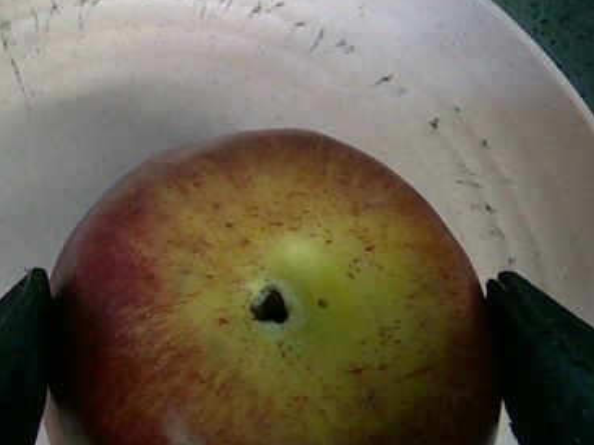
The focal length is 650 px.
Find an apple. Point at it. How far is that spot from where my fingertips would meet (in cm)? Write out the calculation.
Where the fingertips would meet: pixel (262, 295), depth: about 10.2 cm
Apple: pixel (273, 367), depth: about 8.3 cm
Ahead = object depth - fingertip depth = 8.3 - 10.2 = -1.9 cm
Right of the fingertips: about 0.0 cm
Down from the fingertips: about 0.5 cm
Straight-line distance = sqrt(ahead^2 + right^2 + down^2) = sqrt((-1.9)^2 + 0.0^2 + 0.5^2) = 2.0 cm
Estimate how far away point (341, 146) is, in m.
0.107
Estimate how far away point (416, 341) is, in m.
0.088
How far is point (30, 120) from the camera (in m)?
0.166
